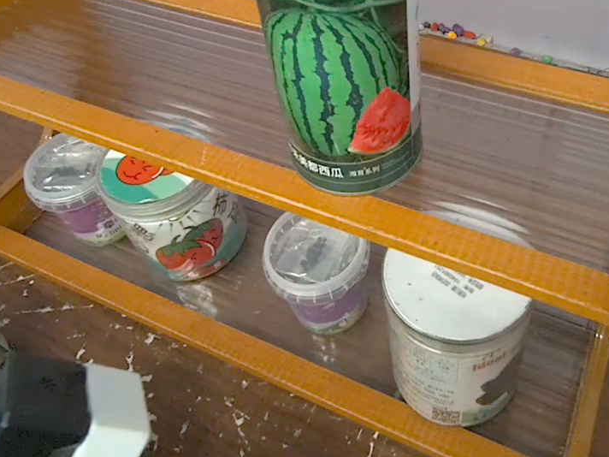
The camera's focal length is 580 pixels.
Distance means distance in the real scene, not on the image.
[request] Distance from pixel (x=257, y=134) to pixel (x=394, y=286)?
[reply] approximately 12 centimeters
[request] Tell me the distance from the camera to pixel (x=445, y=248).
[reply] approximately 27 centimeters
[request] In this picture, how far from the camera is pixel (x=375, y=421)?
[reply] approximately 37 centimeters
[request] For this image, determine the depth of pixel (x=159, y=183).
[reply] approximately 41 centimeters
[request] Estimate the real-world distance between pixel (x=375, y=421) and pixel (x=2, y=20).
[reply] approximately 38 centimeters
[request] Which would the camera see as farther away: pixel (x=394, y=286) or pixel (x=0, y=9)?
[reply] pixel (x=0, y=9)
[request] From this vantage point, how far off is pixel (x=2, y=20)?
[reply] approximately 47 centimeters
